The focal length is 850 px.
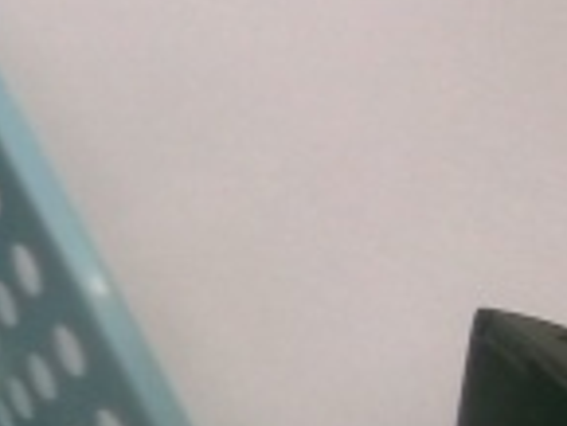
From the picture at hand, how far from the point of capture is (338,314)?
0.247 m

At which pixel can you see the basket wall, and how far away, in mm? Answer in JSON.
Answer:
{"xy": [37, 353], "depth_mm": 141}

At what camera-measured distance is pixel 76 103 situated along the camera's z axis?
23.5 cm

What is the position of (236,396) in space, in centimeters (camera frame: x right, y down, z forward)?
(-1.2, 4.8, 22.1)

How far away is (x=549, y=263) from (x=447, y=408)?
2.61 inches

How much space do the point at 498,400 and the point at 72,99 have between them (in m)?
0.168

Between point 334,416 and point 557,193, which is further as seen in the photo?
point 557,193

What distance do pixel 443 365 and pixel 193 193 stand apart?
0.286 ft

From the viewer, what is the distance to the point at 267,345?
0.762ft

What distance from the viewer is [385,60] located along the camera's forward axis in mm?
295

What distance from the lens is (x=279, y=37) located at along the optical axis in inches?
10.98

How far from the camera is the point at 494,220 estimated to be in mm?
289

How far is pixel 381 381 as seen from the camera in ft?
0.803

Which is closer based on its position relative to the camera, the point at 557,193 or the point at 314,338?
the point at 314,338

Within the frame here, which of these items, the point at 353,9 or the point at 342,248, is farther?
the point at 353,9

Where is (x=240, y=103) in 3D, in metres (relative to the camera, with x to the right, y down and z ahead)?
(-0.014, -0.032, 0.261)

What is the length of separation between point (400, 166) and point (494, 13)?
8.1 cm

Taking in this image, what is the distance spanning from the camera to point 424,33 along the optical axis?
0.309 m
